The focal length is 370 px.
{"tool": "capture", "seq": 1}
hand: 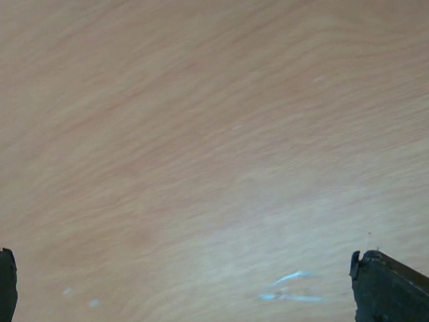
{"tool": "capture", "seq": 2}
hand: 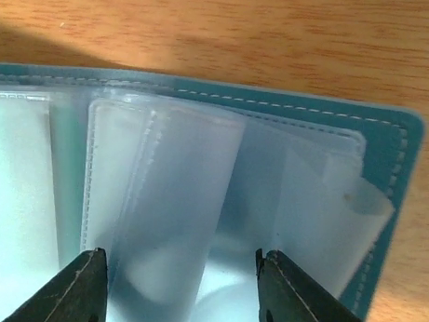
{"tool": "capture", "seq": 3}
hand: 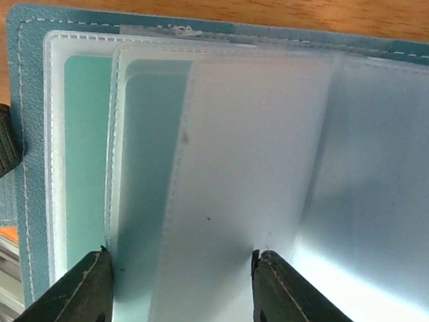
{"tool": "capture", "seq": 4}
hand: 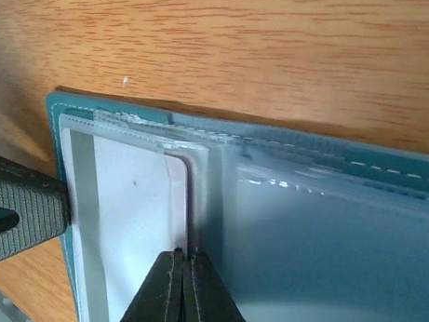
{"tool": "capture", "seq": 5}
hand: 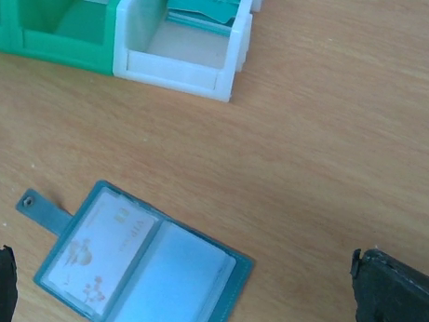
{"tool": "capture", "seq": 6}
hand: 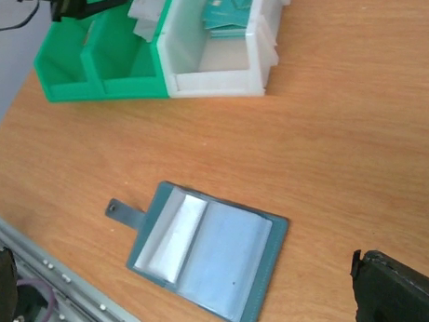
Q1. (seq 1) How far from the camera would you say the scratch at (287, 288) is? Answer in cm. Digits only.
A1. 26.4

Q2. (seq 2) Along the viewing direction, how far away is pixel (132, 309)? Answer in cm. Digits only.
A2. 10.4

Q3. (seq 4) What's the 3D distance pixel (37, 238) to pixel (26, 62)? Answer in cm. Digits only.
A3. 6.4

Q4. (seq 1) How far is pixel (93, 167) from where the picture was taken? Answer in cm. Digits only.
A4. 28.7

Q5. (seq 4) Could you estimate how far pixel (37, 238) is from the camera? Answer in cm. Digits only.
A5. 12.1

